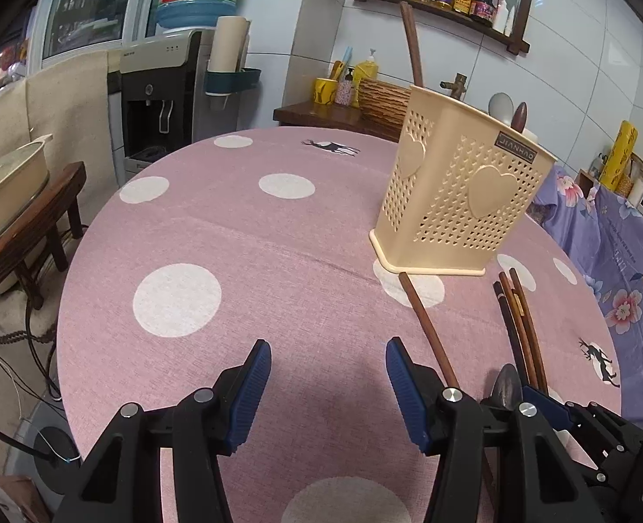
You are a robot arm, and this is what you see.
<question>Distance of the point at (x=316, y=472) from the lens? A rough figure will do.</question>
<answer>4 inches</answer>
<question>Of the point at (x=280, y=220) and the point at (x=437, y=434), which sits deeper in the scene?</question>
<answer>the point at (x=280, y=220)</answer>
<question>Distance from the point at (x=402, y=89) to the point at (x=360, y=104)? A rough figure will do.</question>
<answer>7 inches</answer>
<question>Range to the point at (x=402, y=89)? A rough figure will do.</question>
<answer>24 inches</answer>
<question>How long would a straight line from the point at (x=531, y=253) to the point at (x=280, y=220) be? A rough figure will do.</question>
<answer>15 inches</answer>
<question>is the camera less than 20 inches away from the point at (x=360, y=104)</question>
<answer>no</answer>
